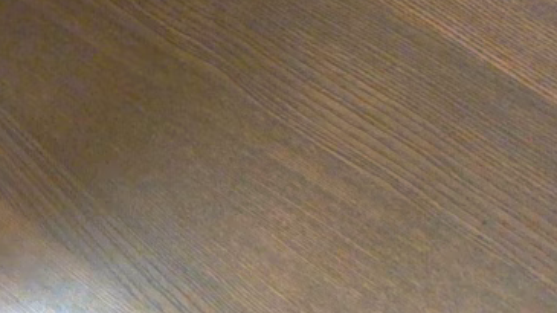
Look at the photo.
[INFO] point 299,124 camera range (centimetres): 36
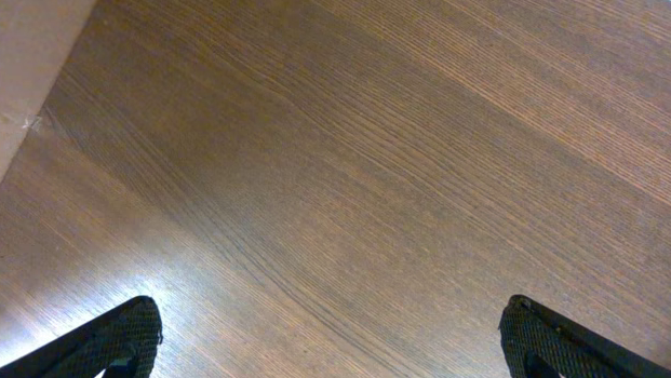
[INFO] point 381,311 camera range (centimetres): 34
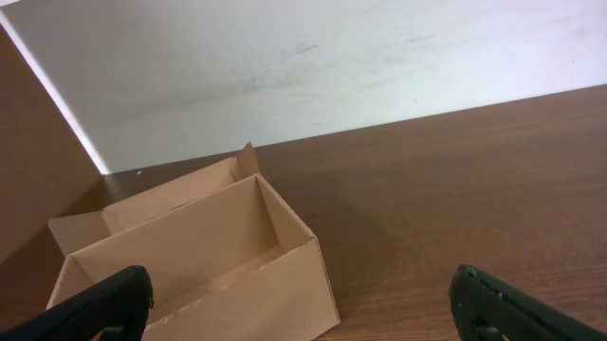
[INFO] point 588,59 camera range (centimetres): 52
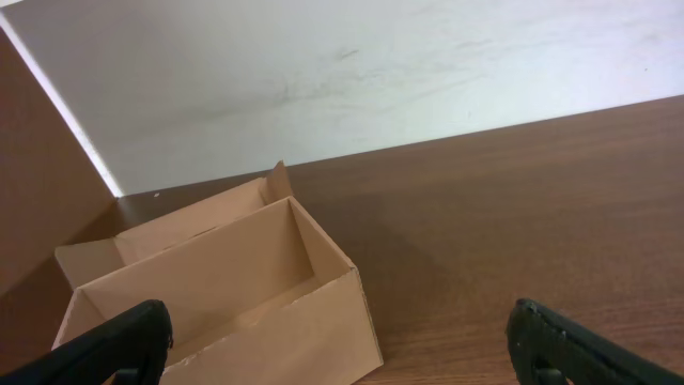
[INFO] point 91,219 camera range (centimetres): 66
